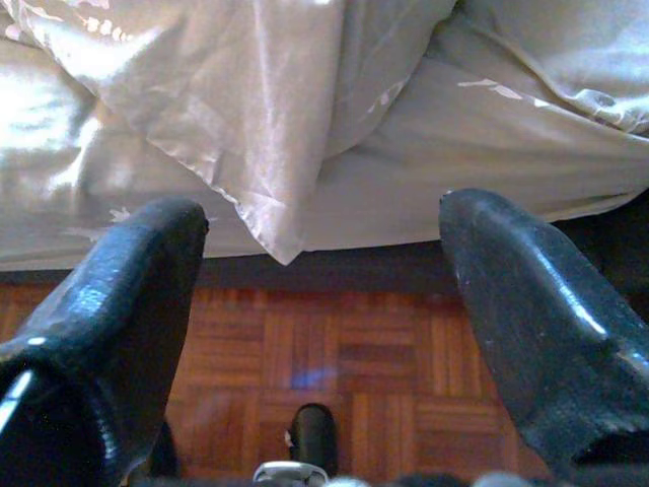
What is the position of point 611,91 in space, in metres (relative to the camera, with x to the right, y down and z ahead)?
(0.203, -0.108, 0.291)

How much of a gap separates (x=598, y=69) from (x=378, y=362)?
514 millimetres

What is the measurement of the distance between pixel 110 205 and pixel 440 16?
1.009 feet

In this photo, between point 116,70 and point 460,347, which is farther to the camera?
point 460,347

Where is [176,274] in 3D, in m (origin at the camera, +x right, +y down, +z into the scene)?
(-0.029, 0.006, 0.077)

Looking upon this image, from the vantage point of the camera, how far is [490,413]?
651 millimetres

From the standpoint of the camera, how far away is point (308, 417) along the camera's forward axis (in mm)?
653

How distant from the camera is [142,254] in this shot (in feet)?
0.216

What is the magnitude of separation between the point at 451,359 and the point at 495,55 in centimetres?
50.1

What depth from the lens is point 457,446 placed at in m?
0.648

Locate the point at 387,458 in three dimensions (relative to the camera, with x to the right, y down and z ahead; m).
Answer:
(0.096, 0.346, 0.653)

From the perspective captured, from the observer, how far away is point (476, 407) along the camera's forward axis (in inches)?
25.70

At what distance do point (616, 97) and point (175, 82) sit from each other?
12.02 inches

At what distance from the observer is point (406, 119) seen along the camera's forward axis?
0.960ft

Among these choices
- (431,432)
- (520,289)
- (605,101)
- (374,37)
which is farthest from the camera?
(431,432)

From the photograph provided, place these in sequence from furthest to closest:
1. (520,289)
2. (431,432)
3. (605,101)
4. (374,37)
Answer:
(431,432) > (605,101) > (374,37) > (520,289)

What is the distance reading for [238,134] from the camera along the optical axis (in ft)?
0.865

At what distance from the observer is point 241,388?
0.685 m

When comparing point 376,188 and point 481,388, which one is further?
point 481,388

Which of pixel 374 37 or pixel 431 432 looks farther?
pixel 431 432

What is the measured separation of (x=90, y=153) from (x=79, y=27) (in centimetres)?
9.4

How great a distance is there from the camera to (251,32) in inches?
8.69

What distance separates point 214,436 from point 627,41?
0.736 metres
